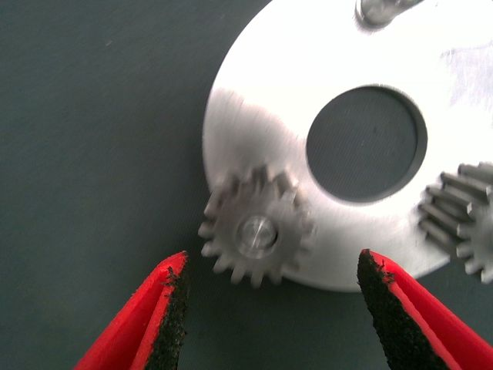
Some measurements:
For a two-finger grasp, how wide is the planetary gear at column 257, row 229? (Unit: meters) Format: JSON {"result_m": 0.039}
